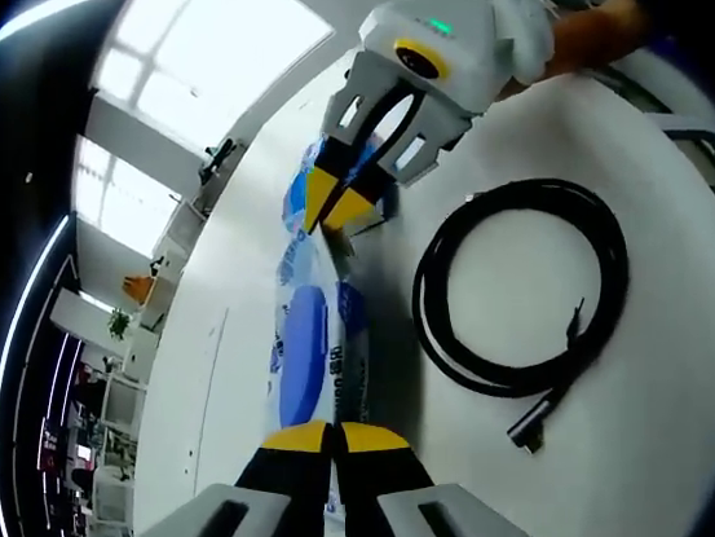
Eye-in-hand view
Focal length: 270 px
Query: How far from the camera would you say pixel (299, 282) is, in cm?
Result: about 18.3cm
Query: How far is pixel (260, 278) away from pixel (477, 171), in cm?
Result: about 29.6cm
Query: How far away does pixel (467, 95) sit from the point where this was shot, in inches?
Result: about 4.3in
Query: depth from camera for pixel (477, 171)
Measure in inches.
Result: about 7.8in
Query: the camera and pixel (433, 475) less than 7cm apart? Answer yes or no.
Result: no
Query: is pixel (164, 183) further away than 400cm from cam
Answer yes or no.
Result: no
